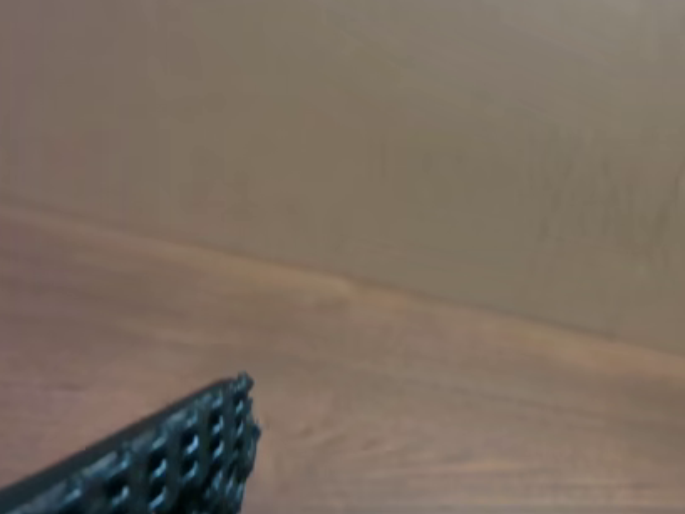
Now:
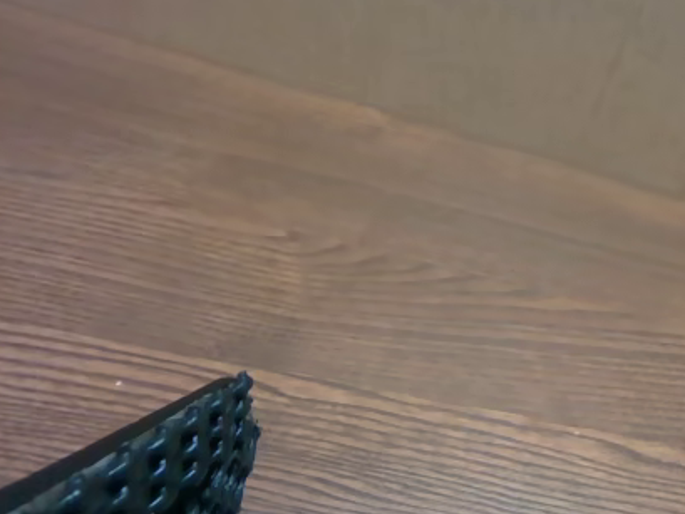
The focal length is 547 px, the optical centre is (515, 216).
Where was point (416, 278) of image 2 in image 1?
[368, 454]
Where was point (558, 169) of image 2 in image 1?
[500, 321]
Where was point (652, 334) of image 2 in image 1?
[564, 487]
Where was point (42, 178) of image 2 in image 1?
[69, 391]
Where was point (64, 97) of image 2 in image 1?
[84, 304]
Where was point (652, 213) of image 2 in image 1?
[580, 358]
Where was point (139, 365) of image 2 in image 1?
out of view
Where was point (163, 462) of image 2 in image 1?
on the gripper
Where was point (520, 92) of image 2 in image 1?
[464, 259]
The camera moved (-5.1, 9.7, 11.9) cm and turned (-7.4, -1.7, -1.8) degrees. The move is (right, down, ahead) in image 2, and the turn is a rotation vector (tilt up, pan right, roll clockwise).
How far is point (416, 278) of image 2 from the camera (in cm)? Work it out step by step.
Same point in image 1: (368, 454)
Lens distortion: small
Without the rotation = (368, 454) rotated by (7.4, 1.7, 1.8) degrees = (386, 368)
Disparity in y = 368 - 278 = 90 px
Pixels from centre = 368 - 216 = 152 px
Depth = (focal length × move down - pixels from centre × move ahead) / disparity = (547 × 9.7 - 152 × 11.9) / 90 = (5305.9 - 1808.8) / 90 = 3497.1 / 90 = 38.9 cm
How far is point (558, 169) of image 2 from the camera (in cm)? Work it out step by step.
Same point in image 1: (500, 321)
Lens distortion: small
Without the rotation = (500, 321) rotated by (7.4, 1.7, 1.8) degrees = (514, 249)
Disparity in y = 249 - 169 = 80 px
Pixels from centre = 249 - 216 = 33 px
Depth = (focal length × move down - pixels from centre × move ahead) / disparity = (547 × 9.7 - 33 × 11.9) / 80 = (5305.9 - 392.7) / 80 = 4913.2 / 80 = 61.4 cm
